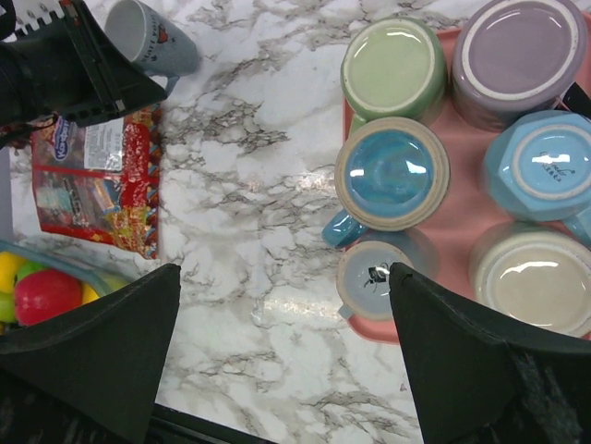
**If this photo were printed mirror-reversed across a two-page spread, which page would the pink tray at (454,236) be on, right or left?
(a) left (b) right**
a

**Which way does the pink tray at (454,236) travel if it's shoved outward, away from the photo's middle, left or right?
(a) right (b) left**
a

**After spinning the image half a turn, is the red snack packet at (95,173) on the right-hand side?
(a) no (b) yes**
b

